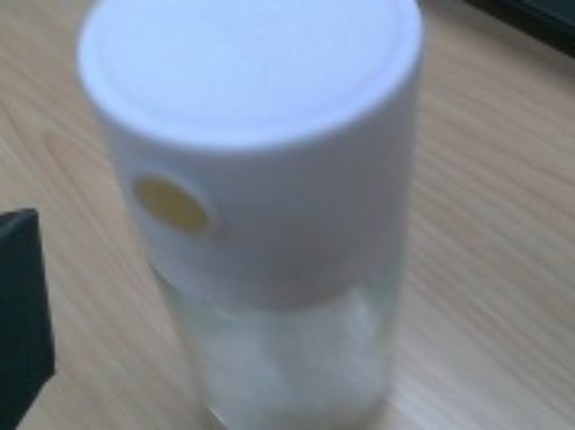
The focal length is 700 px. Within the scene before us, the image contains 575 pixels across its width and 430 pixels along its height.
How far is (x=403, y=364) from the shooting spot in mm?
219

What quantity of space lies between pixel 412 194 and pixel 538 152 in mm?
55

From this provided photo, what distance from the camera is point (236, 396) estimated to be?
0.581 feet

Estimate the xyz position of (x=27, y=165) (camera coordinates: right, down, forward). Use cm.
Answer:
(-10.4, -2.0, 28.4)

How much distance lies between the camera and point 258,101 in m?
0.106

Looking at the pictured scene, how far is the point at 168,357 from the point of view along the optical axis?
0.225 m

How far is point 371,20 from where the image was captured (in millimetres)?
116

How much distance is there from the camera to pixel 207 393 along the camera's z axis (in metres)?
0.191

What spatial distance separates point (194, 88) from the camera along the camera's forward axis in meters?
0.109

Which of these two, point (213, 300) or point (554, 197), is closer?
point (213, 300)

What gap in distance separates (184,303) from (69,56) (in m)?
0.219

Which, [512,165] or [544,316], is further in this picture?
[512,165]

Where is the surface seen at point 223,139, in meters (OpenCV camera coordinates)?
(-0.009, -0.011, 0.102)

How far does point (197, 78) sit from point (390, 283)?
0.240 ft

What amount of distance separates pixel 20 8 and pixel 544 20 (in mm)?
255

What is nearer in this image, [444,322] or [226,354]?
[226,354]

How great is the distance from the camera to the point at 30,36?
0.339 m
